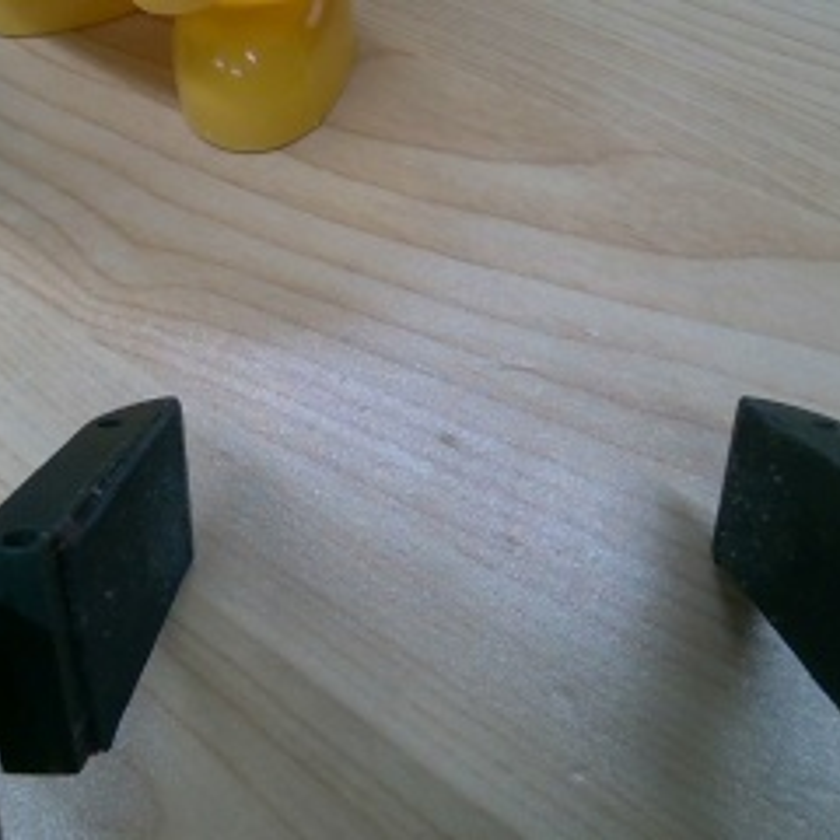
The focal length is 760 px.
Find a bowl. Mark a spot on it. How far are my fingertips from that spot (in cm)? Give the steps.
Where the fingertips would meet: at (450, 463), depth ≈ 11.2 cm
Bowl: at (253, 68), depth ≈ 12.9 cm
Forward = object depth - fingertip depth = 12.9 - 11.2 = 1.7 cm
Right of the fingertips ≈ -3.2 cm
Down from the fingertips ≈ -6.6 cm
Distance = sqrt(forward^2 + right^2 + down^2) = sqrt(1.7^2 + (-3.2)^2 + (-6.6)^2) = 7.5 cm
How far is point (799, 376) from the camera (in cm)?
11.6
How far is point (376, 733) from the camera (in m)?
0.093
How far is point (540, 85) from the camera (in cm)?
14.6
